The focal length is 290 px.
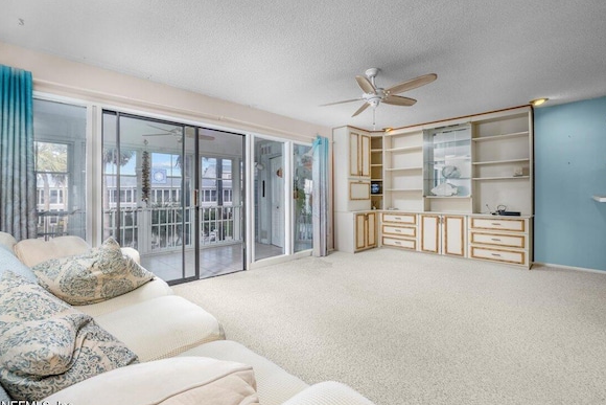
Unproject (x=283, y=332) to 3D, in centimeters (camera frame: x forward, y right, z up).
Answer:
(243, -17, -109)

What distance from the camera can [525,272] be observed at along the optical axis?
4.34 meters

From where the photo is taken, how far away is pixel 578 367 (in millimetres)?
2006

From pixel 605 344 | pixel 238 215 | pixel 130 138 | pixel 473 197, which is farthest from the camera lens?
pixel 238 215

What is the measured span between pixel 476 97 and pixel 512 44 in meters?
1.59

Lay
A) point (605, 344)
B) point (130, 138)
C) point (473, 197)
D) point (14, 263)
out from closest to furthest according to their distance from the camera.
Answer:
point (14, 263) < point (605, 344) < point (130, 138) < point (473, 197)

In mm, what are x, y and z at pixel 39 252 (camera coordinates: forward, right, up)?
(2048, -1937, -368)

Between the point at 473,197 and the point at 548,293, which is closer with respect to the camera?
the point at 548,293

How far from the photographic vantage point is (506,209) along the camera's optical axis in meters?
5.21

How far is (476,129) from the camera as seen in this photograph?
5431 millimetres

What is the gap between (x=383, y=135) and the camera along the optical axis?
6392 mm

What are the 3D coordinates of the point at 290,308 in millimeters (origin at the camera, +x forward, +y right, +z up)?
(2944, -129, -1075)

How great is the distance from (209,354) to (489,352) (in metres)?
2.05

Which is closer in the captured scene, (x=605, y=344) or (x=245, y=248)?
(x=605, y=344)

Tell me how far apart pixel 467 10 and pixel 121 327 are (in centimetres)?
315

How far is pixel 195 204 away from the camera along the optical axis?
397 cm

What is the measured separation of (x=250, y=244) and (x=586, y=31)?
433 centimetres

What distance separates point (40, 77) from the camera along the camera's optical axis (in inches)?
107

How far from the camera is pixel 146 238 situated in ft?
16.4

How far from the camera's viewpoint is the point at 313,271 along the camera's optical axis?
4372 mm

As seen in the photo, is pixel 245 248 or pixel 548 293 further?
pixel 245 248

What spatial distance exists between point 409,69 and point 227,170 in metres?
4.12

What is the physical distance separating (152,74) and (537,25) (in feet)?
12.3
